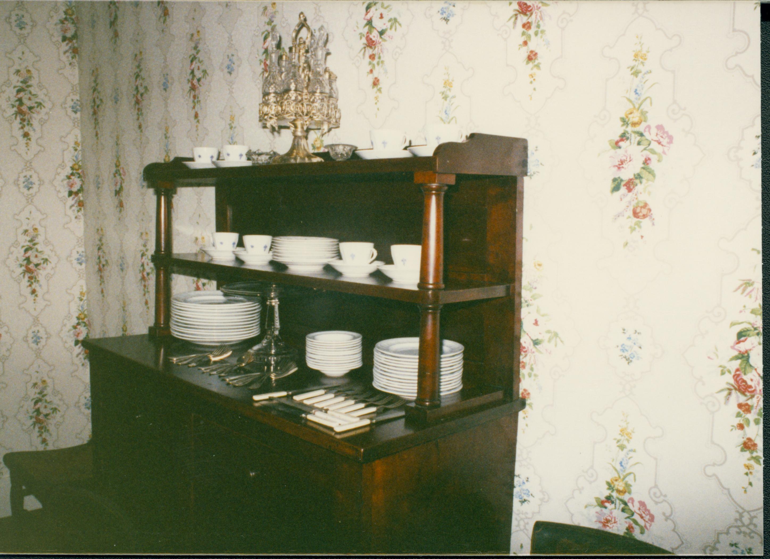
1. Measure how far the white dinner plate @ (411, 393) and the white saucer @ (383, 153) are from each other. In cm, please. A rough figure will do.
approx. 60 centimetres
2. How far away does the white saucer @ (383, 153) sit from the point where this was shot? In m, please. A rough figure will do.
approx. 1.94 metres
